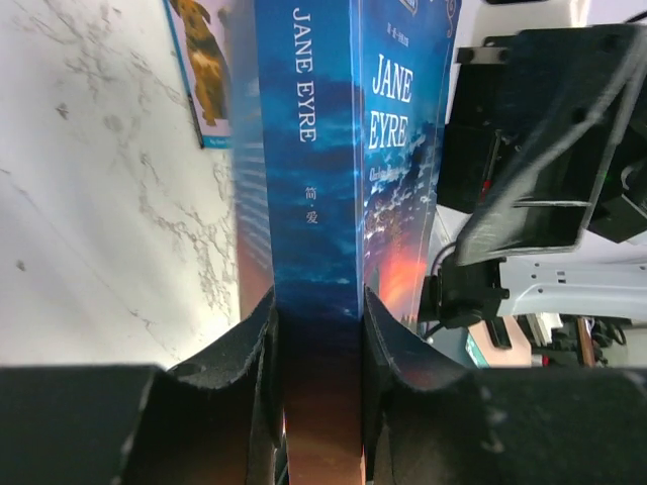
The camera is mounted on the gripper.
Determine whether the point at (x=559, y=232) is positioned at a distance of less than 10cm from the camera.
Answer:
No.
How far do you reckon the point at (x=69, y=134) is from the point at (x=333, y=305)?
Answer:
23.7cm.
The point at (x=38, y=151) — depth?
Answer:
23.5cm.
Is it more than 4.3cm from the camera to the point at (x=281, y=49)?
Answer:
Yes.
